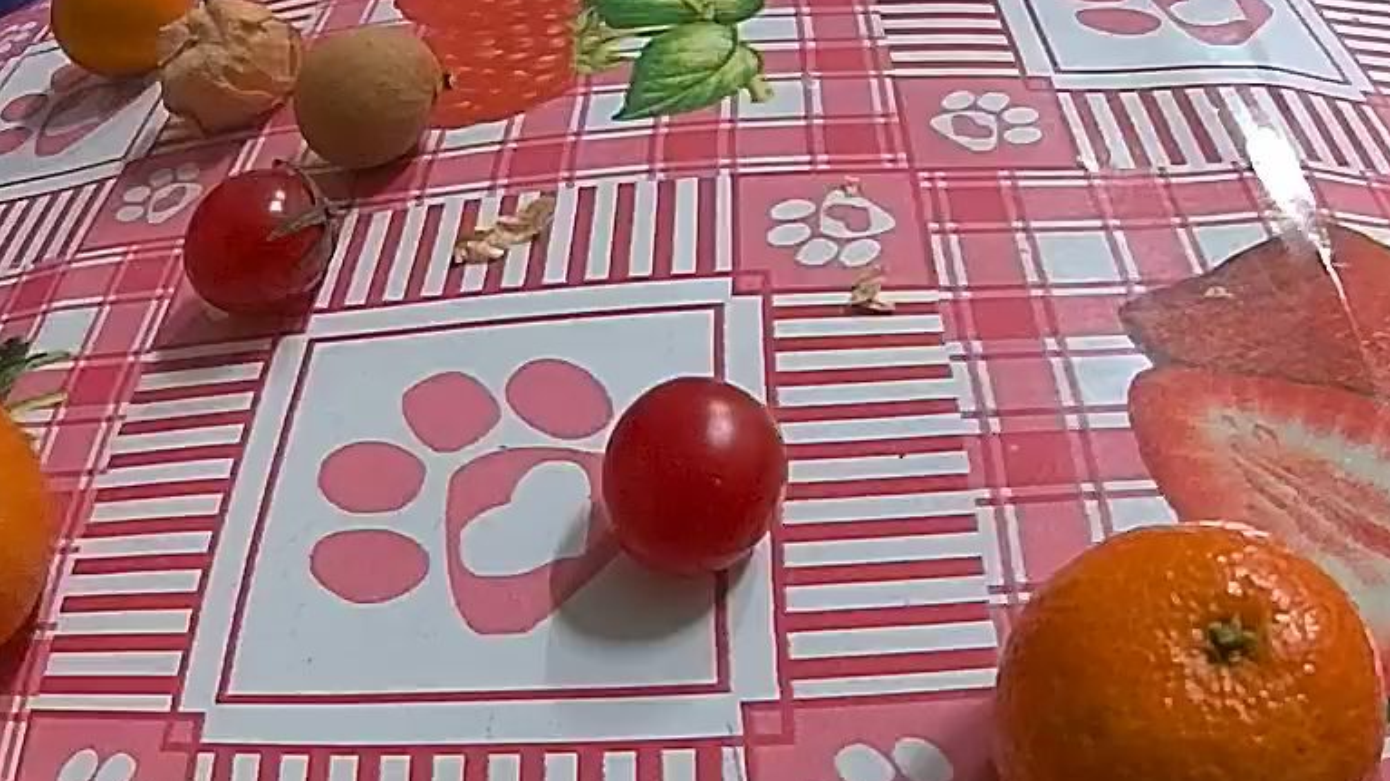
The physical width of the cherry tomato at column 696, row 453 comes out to 2 cm.
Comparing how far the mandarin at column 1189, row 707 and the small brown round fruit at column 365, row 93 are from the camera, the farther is the small brown round fruit.
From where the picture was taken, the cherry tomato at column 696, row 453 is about 13 cm away.
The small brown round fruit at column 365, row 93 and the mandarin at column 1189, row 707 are 16 cm apart.
